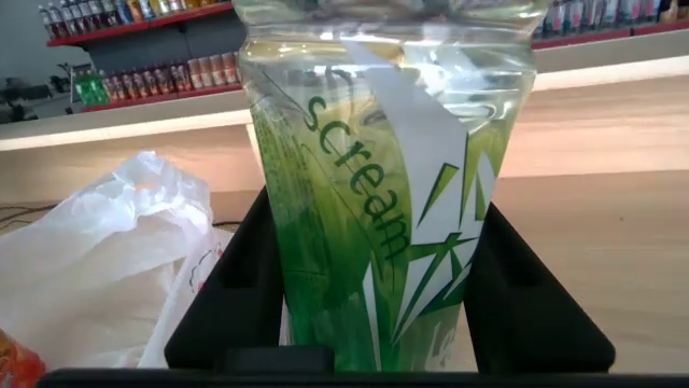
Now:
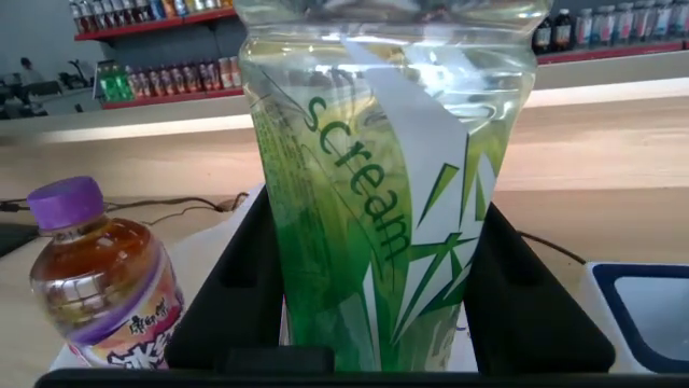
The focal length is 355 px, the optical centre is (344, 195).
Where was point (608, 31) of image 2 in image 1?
[560, 21]
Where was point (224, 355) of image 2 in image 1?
on the gripper
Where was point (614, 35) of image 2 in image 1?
[565, 24]
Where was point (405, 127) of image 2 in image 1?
moved
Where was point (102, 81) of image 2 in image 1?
[78, 86]
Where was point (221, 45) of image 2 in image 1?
[191, 47]
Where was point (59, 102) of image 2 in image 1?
[49, 106]
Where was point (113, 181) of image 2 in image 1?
[38, 186]
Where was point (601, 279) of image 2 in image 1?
hidden
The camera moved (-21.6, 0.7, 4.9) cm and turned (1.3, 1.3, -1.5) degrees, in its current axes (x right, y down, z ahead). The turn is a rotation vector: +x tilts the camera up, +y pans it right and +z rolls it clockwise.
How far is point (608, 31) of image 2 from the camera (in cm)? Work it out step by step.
Same point in image 1: (560, 21)
Lens distortion: small
Without the rotation = (560, 21) rotated by (-1.3, -1.3, 1.5) degrees = (551, 39)
Shift in x = 551 - 608 = -57 px
Pixels from centre = 551 - 344 = 207 px
Depth = (focal length * move right - pixels from centre * move ahead) / shift = (355 * (-21.6) - 207 * 4.9) / (-57) = (-7668 - 1014.3) / (-57) = -8682.3 / (-57) = 152.3 cm
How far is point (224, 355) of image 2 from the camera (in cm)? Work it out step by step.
Same point in image 1: it moves with the camera, so can't triangulate
Depth by eye ≈ 6.3 cm
